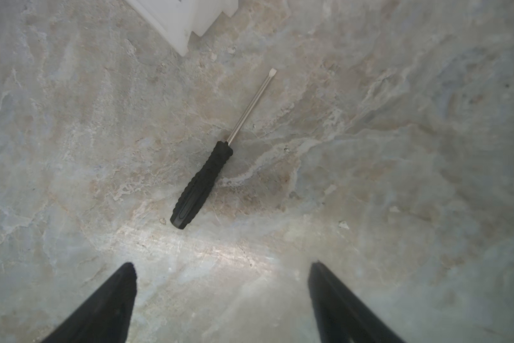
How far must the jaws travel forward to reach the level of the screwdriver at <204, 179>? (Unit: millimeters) 82 mm.
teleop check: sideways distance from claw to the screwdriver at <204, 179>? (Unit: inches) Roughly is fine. Left by 1 in.
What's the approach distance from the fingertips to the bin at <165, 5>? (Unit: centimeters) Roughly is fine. 10 cm.
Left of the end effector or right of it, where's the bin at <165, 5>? Left.
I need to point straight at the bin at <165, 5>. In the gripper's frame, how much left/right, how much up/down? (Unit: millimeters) Left by 46 mm, then up by 106 mm.
